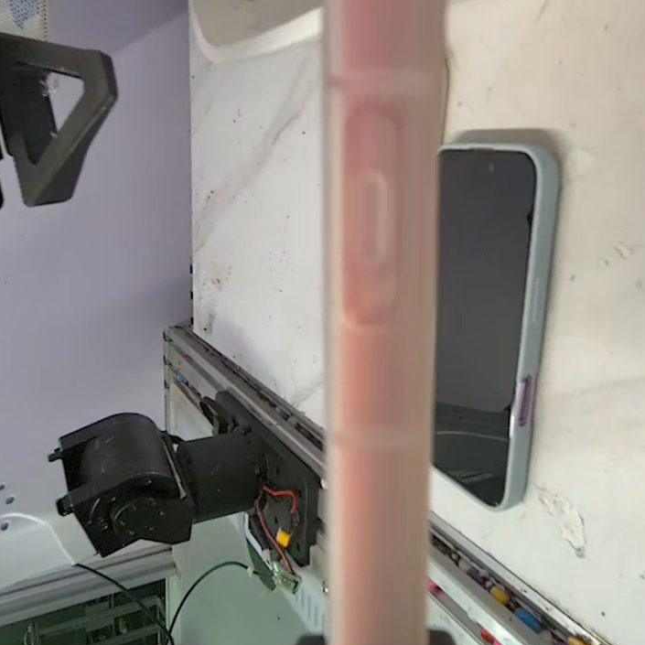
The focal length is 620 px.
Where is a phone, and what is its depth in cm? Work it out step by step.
Pixel: (498, 181)
Edges: (492, 507), (500, 145)
Span in pixels = √((500 - 492)² + (507 - 145)²) = 362 px
Physical span ≈ 14.8 cm
Distance from the camera = focal length · physical span / span in pixels = 620 · 14.8 / 362 = 25.3 cm
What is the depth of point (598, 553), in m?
0.24
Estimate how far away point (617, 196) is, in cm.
22.5
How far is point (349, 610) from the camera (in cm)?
6.4
